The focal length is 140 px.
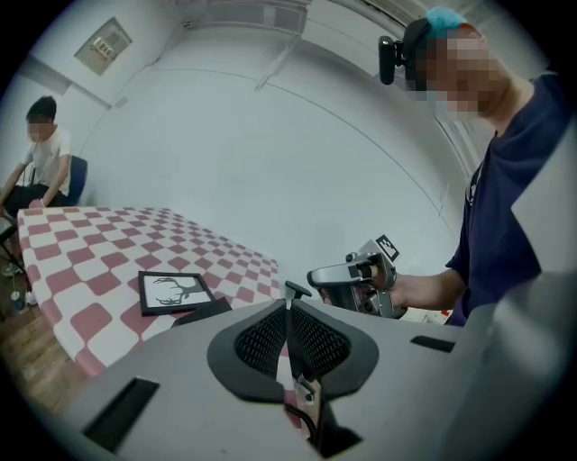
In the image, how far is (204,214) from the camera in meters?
0.931

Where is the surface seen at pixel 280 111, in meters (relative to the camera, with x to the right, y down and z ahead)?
(-0.057, -0.974, 0.889)

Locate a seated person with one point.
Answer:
[41, 153]

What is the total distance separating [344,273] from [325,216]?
0.884 meters

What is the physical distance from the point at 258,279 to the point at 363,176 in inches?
44.25

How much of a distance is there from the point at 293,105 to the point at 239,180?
2.564ft

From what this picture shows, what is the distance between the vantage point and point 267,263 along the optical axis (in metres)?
0.880

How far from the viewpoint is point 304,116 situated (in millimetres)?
912

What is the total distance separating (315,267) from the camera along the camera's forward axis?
1.084 metres

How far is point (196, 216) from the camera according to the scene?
36.42 inches

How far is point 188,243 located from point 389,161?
1677 millimetres

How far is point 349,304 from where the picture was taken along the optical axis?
0.711 ft

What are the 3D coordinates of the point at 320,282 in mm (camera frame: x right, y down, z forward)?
(48, 75, 190)

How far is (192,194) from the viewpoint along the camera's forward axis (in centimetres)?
90.1

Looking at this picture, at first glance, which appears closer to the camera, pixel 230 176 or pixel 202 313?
pixel 202 313

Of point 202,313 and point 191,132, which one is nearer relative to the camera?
point 202,313

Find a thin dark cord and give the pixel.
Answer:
(307, 417)

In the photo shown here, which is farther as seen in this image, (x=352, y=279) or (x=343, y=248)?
(x=343, y=248)

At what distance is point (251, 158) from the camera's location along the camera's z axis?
0.920m
